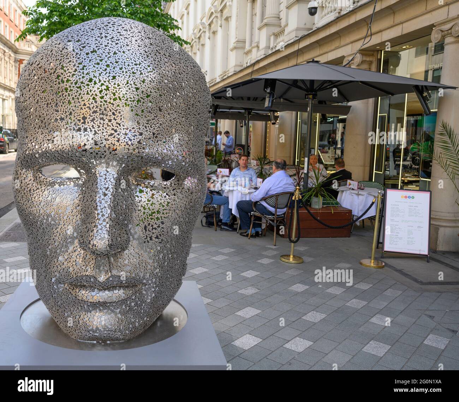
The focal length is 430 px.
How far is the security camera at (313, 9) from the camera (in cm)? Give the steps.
Edges: (314, 0), (311, 16)
True size ~ 42.4 cm
Size in the image = sqrt((314 - 311)**2 + (16 - 0)**2) = 16 px
Depth = focal length * true size / size in the image = 430 * 42.4 / 16 = 1139.5 cm
